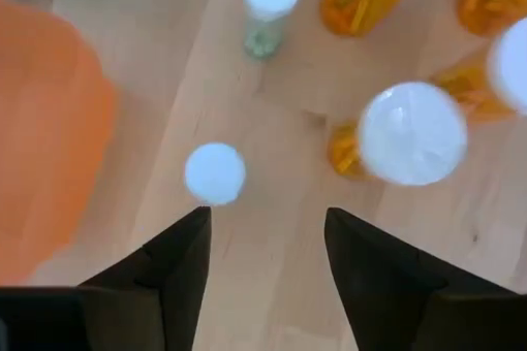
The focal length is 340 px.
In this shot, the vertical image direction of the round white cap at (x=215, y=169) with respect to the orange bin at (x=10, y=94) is down.
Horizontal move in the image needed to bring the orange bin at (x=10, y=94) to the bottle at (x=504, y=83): right.
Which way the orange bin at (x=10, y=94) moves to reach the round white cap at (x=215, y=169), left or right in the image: right.
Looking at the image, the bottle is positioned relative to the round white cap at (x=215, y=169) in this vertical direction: up.
